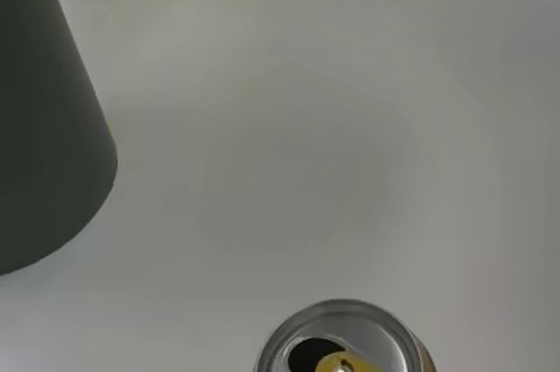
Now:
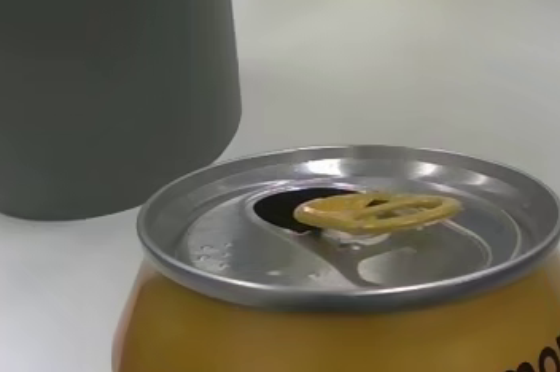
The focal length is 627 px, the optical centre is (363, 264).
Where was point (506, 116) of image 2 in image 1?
[322, 100]
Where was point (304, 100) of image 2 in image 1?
[162, 124]
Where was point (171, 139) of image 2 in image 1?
[72, 190]
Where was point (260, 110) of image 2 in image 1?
[129, 141]
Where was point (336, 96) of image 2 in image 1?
[186, 113]
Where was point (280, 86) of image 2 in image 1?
[138, 116]
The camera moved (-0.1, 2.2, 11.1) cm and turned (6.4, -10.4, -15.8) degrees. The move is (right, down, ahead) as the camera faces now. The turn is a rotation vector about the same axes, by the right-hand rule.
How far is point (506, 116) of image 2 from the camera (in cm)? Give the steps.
Same point in image 1: (322, 100)
Lens distortion: small
Without the rotation = (322, 100) rotated by (-6.4, 10.4, 15.8) degrees = (471, 182)
Shift in y = 182 - 116 = 66 px
Pixels from centre = 182 - 264 = -82 px
Depth = (focal length * move down - pixels from centre * move ahead) / shift = (627 * 2.2 - (-82) * 11.1) / 66 = (1379.4 - (-910.2)) / 66 = 2289.6 / 66 = 34.7 cm
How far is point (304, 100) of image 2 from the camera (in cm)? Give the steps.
Same point in image 1: (162, 124)
Lens distortion: small
Without the rotation = (162, 124) rotated by (-6.4, 10.4, 15.8) degrees = (317, 168)
Shift in y = 168 - 100 = 68 px
Pixels from centre = 168 - 264 = -96 px
Depth = (focal length * move down - pixels from centre * move ahead) / shift = (627 * 2.2 - (-96) * 11.1) / 68 = (1379.4 - (-1065.6)) / 68 = 2445 / 68 = 36.0 cm
